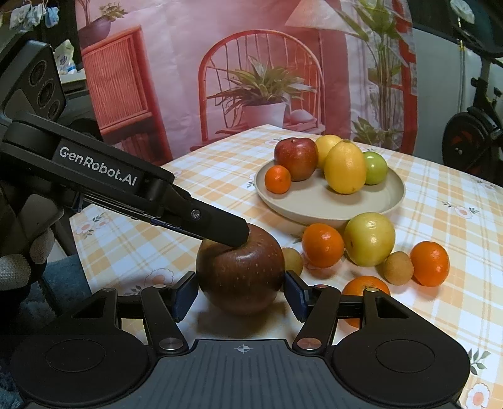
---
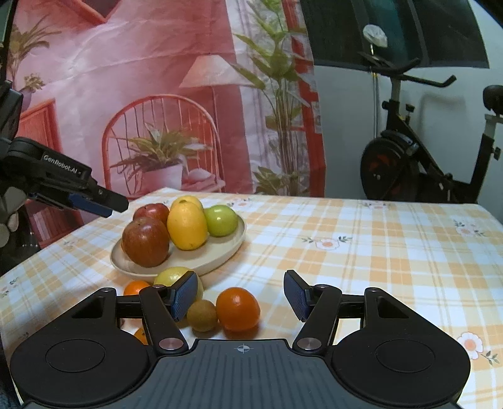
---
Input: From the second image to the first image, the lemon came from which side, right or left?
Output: left
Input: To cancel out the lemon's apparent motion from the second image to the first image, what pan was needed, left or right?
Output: right
